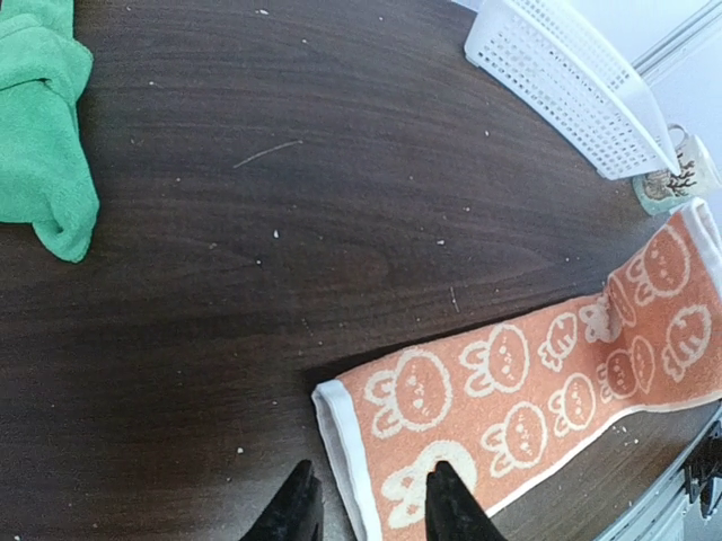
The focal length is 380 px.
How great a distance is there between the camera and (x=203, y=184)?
213mm

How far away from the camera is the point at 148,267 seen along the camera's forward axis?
0.185 meters

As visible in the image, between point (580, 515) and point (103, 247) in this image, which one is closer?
point (103, 247)

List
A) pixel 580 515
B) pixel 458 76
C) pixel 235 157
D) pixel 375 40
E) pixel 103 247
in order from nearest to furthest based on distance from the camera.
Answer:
pixel 103 247, pixel 235 157, pixel 580 515, pixel 375 40, pixel 458 76

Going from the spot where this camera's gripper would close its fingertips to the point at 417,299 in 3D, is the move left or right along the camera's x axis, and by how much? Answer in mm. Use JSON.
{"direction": "right", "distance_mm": 31}

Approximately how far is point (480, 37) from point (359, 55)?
6.05 inches

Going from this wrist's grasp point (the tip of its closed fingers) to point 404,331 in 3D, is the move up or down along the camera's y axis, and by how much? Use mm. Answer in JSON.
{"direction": "up", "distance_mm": 21}

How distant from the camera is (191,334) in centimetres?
18.5

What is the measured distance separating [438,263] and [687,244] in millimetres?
188

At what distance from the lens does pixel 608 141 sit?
389 millimetres

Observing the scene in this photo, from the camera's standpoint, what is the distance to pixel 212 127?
228 mm

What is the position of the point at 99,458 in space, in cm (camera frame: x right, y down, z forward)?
(-13.6, 8.8, 14.2)

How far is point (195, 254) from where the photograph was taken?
199mm

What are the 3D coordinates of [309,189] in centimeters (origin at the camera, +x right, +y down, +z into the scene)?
(-4.0, -6.1, 24.4)

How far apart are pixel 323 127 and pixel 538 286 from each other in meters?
0.223

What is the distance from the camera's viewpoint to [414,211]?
277mm

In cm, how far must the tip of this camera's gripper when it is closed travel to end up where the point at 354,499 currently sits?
11.0

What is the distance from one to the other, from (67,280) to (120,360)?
5.5cm

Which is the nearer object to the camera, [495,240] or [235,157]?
[235,157]

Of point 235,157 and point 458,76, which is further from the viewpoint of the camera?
point 458,76

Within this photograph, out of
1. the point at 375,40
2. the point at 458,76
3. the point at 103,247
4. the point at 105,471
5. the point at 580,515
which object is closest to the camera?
the point at 105,471

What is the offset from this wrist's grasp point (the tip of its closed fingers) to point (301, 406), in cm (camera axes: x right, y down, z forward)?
(-3.9, 1.5, 10.5)

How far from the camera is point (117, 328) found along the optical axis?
0.550ft

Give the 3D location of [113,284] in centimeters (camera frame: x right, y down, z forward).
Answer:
(-13.9, 0.2, 17.3)

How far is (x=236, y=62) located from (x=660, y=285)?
37.9 cm

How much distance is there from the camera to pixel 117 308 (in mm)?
171

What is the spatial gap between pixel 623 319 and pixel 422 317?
20.7 cm
